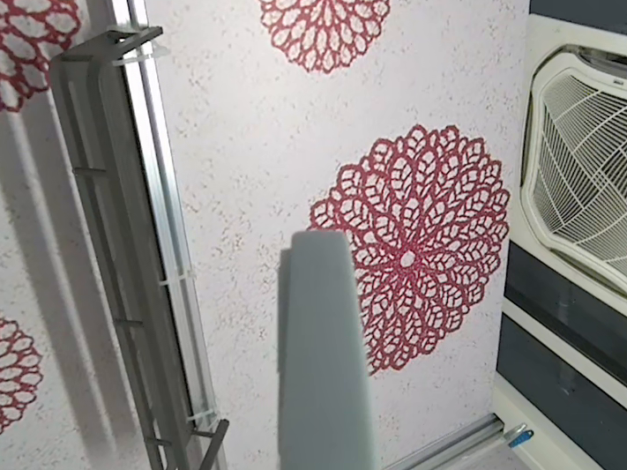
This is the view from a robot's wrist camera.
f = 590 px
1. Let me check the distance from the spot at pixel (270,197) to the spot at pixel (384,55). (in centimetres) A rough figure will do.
21 cm.
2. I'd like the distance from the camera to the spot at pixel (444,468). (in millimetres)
1084 mm.
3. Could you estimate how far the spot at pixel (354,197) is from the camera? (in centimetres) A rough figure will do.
78 cm.
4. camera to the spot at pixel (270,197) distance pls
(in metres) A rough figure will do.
0.72 m.
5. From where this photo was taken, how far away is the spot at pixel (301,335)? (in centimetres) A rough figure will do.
8 cm.
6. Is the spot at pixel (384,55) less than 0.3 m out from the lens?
No.
